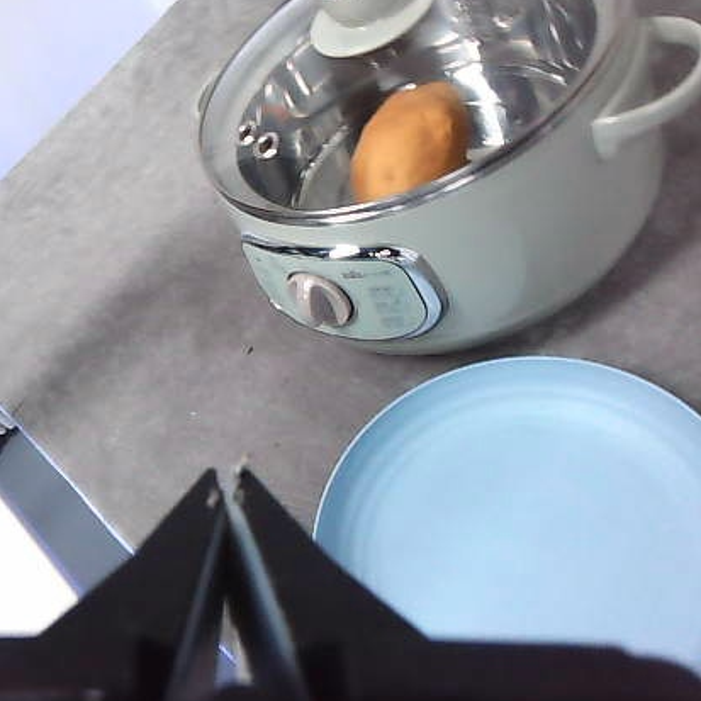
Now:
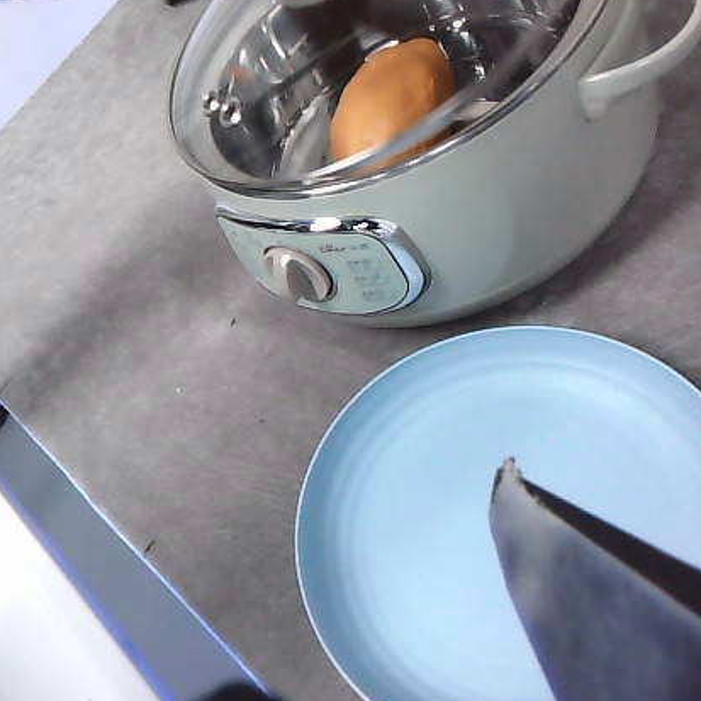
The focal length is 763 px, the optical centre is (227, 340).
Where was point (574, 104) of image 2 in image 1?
[587, 144]
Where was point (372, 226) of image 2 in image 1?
[394, 254]
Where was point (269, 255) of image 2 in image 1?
[292, 280]
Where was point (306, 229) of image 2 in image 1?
[329, 256]
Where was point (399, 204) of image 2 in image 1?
[420, 233]
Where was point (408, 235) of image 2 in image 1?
[428, 263]
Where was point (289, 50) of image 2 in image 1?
[313, 87]
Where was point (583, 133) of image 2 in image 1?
[594, 172]
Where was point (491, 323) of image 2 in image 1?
[503, 353]
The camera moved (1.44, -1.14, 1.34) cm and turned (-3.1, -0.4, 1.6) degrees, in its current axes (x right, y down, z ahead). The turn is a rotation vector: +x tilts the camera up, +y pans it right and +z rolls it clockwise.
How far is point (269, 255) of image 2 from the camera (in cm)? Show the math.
Match in image 1: (292, 280)
Lens distortion: small
Without the rotation = (292, 280) rotated by (3.1, 0.4, -1.6) degrees = (295, 236)
Disparity in x = 295 - 269 = 26 px
Pixels from centre = 295 - 227 = 68 px
Depth = (focal length * move right - pixels from centre * move ahead) / disparity = (763 * 1.44 - 68 * 1.34) / 26 = (1098.72 - 91.12) / 26 = 1007.6 / 26 = 38.8 cm
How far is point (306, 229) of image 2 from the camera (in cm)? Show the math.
Match in image 1: (329, 256)
Lens distortion: small
Without the rotation = (329, 256) rotated by (3.1, 0.4, -1.6) degrees = (332, 211)
Disparity in x = 332 - 306 = 26 px
Pixels from centre = 332 - 227 = 105 px
Depth = (focal length * move right - pixels from centre * move ahead) / disparity = (763 * 1.44 - 105 * 1.34) / 26 = (1098.72 - 140.7) / 26 = 958.02 / 26 = 36.8 cm
